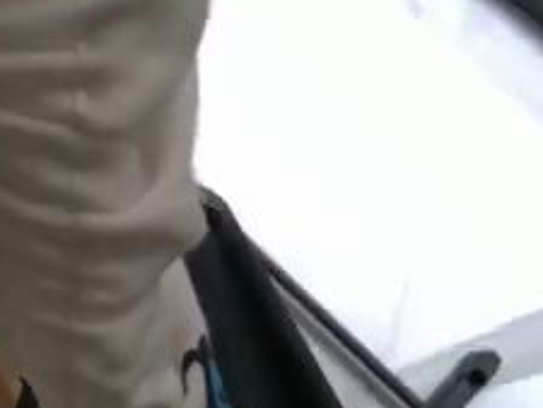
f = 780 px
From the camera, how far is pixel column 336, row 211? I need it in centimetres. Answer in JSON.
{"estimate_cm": 118.9}

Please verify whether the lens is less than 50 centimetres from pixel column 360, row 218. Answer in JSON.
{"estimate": false}

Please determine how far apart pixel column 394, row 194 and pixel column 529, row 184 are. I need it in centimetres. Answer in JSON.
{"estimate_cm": 19.6}

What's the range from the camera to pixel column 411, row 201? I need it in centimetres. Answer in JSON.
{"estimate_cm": 121.3}

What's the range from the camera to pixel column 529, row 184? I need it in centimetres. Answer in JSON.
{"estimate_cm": 125.2}

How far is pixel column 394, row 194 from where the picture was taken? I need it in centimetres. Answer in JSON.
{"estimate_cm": 121.3}

